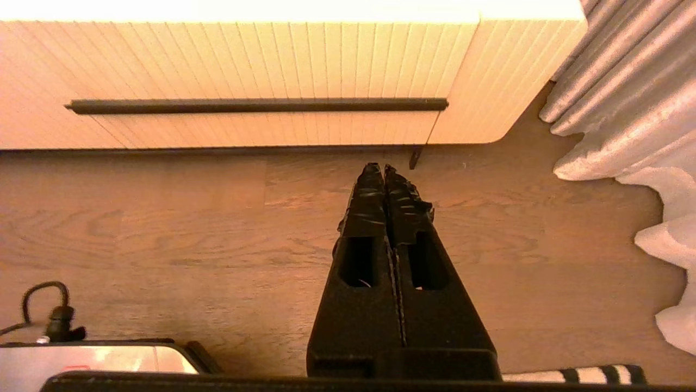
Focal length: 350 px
If I drew a straight line from the point located at [255, 82] to the point at [301, 203], how long would it be? Measure in cm. Leave out the unit.
32.6
Is the point located at [255, 82] at a shallower depth than the point at [54, 130]?
yes
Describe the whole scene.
A black two-fingered gripper points over a wood-look floor toward a pale, grooved piece of furniture with a long dark handle. Light curtains hang down to the floor on the right. At the bottom left is part of a white object with a black cable, and a black-and-white striped item shows at the bottom right.
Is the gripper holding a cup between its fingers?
No, it isn't holding a cup.
